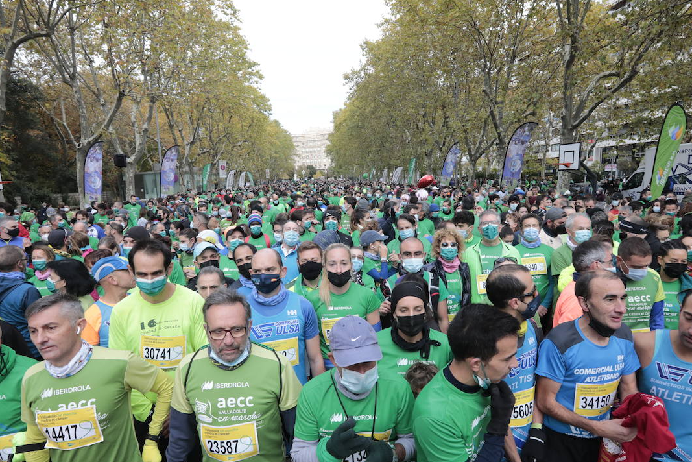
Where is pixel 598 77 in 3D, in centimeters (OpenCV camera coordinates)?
(817, -491, 1337)

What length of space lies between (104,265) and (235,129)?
38161mm

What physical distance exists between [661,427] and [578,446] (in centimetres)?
65

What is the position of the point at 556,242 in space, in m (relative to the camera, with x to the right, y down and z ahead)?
(3.17, 0.18, 6.12)

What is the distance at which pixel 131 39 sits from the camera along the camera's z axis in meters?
16.7

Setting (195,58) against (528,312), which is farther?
(195,58)

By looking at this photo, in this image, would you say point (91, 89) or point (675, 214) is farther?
point (91, 89)

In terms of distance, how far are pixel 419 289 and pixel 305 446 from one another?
1199mm

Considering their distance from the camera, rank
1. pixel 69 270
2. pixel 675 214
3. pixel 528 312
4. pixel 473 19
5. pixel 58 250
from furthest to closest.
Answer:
pixel 473 19
pixel 675 214
pixel 58 250
pixel 69 270
pixel 528 312

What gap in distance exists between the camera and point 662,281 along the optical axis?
3.99 metres

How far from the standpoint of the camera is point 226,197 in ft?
58.1

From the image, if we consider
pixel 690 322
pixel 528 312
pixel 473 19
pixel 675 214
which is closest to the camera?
pixel 690 322

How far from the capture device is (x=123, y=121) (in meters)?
36.3

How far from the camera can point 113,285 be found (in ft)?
12.7

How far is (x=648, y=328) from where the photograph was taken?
359cm

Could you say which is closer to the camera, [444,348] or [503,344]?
[503,344]

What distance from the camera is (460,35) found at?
61.8ft

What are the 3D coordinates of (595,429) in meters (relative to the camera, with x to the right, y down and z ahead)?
(1.47, 1.17, 2.32)

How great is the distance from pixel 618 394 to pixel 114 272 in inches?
163

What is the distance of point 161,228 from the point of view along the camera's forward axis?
8.17 meters

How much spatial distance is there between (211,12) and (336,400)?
76.6 ft

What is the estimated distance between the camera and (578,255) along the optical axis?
11.8ft

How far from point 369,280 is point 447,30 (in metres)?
17.2
